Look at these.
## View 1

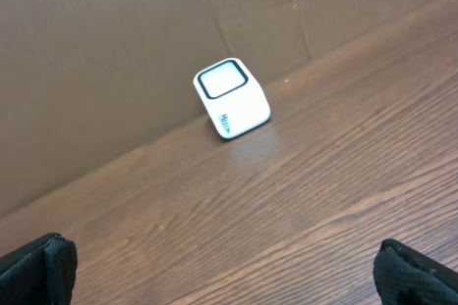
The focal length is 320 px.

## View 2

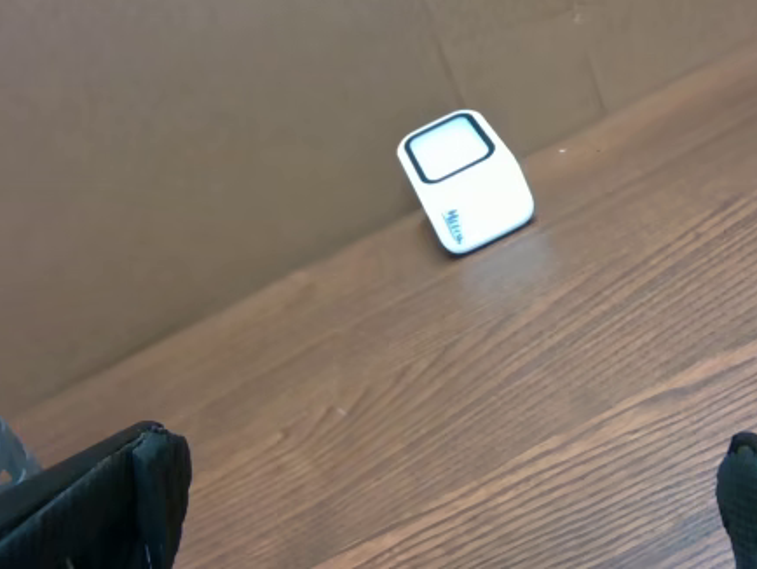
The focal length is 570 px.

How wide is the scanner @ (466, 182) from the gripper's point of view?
approx. 3.6 in
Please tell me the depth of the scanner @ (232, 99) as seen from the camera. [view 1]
approx. 19.1 in
